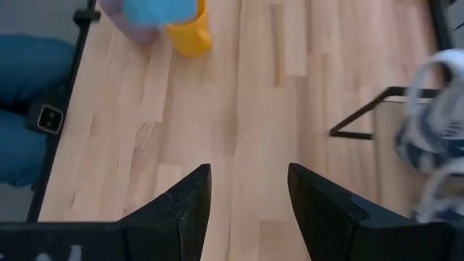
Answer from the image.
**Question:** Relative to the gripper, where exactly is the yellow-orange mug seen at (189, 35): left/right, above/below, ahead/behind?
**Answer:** left by 8.0 centimeters; up by 7.0 centimeters; forward by 34.6 centimeters

